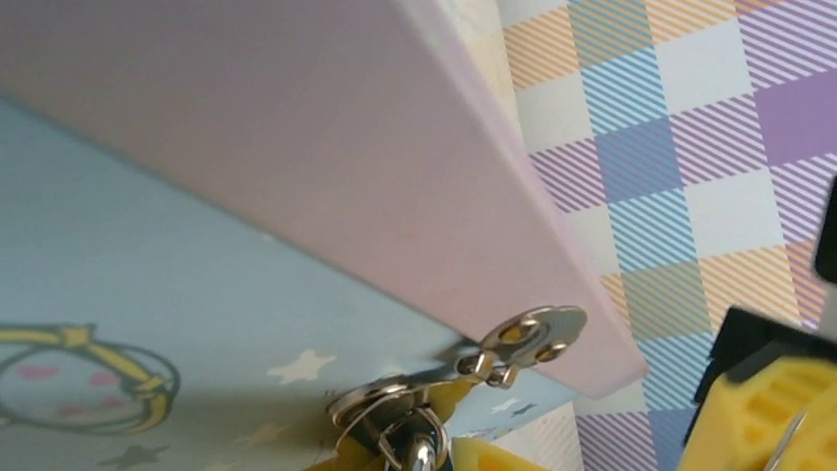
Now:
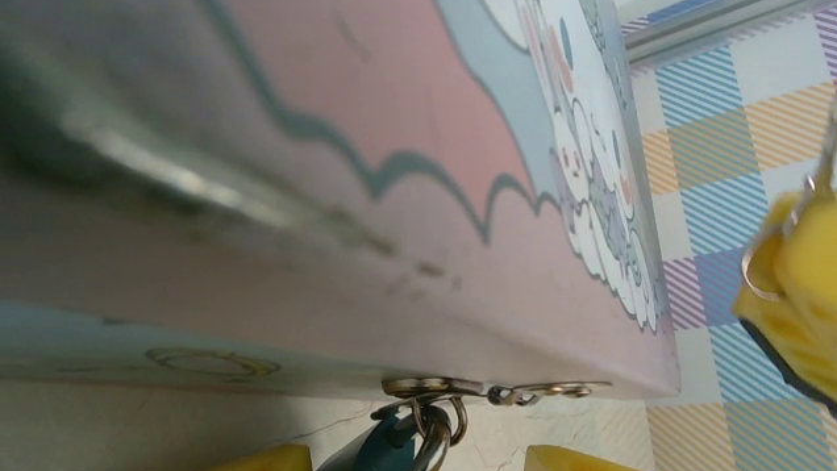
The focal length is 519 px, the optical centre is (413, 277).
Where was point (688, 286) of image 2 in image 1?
[588, 165]
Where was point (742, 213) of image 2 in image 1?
[638, 90]
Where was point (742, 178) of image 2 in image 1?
[637, 53]
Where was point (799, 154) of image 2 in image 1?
[689, 25]
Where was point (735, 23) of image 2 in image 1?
out of view
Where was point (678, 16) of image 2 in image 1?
out of view
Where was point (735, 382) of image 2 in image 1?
[629, 253]
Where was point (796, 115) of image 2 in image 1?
out of view
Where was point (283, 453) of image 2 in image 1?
on the gripper
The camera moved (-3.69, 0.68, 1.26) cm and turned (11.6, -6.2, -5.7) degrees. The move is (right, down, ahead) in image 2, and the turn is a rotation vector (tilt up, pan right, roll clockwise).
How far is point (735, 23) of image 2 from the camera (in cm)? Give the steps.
Match in image 1: out of view, so can't triangulate
Estimated depth ≈ 63.9 cm
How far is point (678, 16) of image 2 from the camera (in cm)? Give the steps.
Match in image 1: out of view, so can't triangulate
Estimated depth ≈ 66.0 cm
